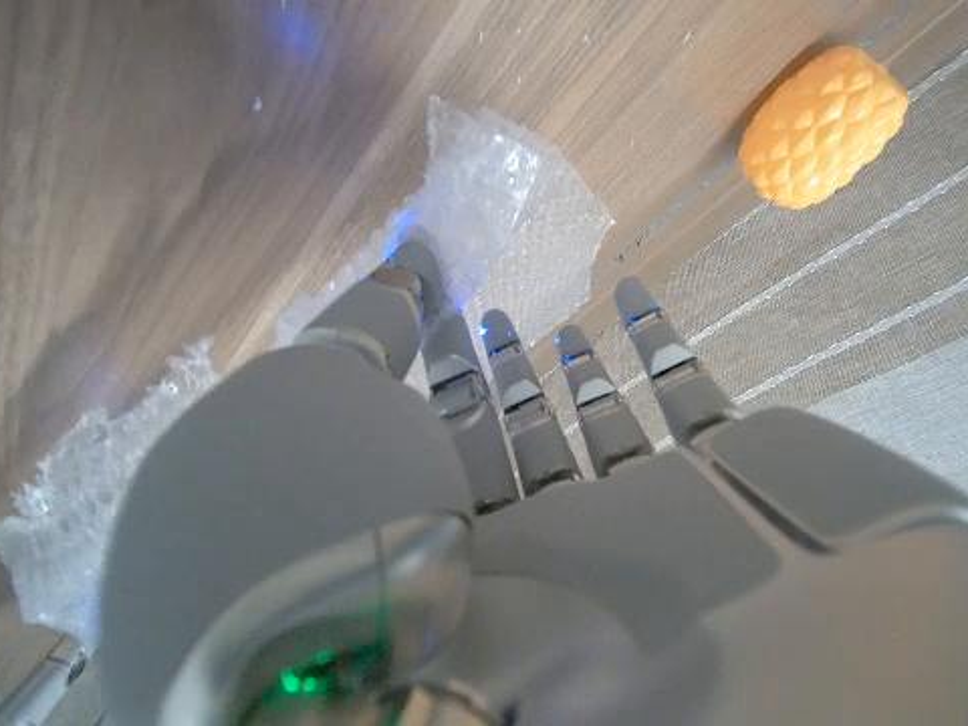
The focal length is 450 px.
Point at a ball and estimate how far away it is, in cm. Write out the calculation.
Pixel: (823, 124)
Edge pixels: (780, 84), (859, 170)
Apparent size = √((859 − 780)² + (170 − 84)²) = 117 px
True size ≈ 8.0 cm
Distance from the camera = focal length × true size / apparent size = 450 × 8.0 / 117 = 30.8 cm
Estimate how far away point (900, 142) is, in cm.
56.4
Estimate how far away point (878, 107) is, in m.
0.295
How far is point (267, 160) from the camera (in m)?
0.160
